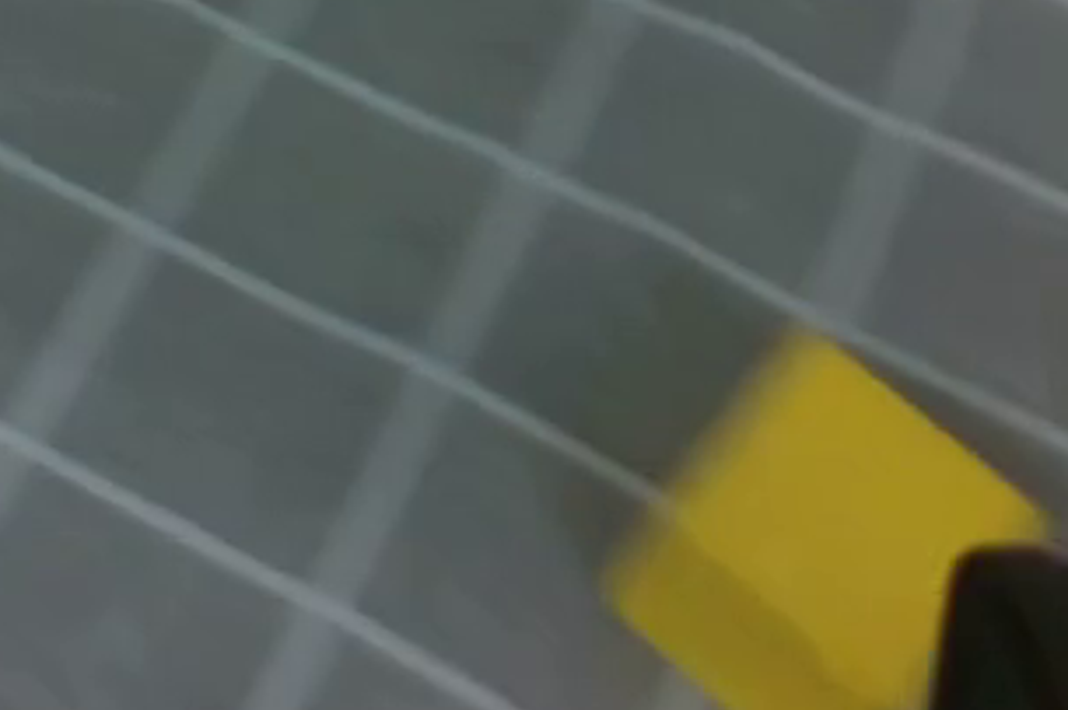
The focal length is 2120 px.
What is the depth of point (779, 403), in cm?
27.8
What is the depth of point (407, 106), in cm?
34.0
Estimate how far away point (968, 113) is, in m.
0.350
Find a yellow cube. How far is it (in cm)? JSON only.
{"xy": [817, 543], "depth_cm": 26.9}
